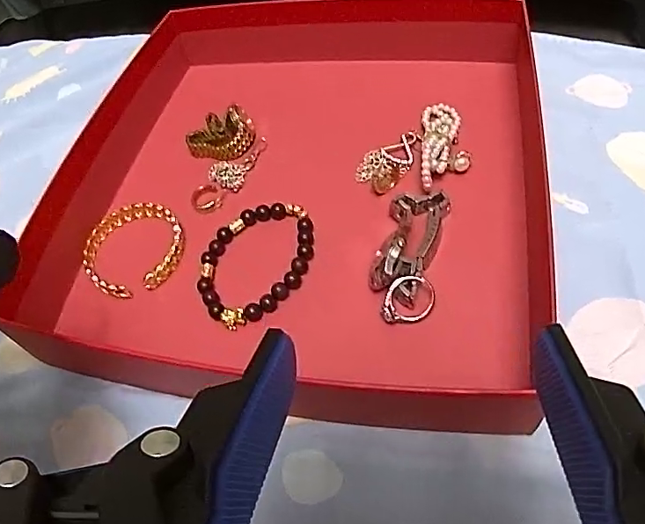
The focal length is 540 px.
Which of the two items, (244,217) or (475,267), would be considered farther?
(244,217)

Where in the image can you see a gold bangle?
[136,249]

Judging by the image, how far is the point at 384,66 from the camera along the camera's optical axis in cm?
33.3

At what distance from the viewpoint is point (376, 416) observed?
0.19m

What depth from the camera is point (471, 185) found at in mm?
267

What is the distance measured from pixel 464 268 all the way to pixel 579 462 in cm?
16.6

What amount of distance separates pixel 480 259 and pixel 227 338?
0.399ft

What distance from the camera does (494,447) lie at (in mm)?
194

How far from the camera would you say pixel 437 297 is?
0.24 m

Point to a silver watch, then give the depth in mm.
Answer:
[412, 244], 253 mm

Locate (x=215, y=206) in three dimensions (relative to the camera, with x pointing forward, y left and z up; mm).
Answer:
(291, 59, 29)

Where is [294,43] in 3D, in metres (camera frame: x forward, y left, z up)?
(0.340, 0.022, 0.144)

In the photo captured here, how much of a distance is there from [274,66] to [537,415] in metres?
0.28

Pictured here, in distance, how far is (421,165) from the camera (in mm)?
264

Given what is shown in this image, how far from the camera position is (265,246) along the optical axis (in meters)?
0.27

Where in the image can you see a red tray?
(537,191)

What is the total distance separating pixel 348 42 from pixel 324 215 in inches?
5.14

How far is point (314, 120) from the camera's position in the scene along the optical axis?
0.32 m

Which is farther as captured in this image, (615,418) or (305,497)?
(305,497)

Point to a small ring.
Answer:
(207, 199)

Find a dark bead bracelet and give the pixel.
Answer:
(258, 265)

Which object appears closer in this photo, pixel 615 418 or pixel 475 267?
pixel 615 418
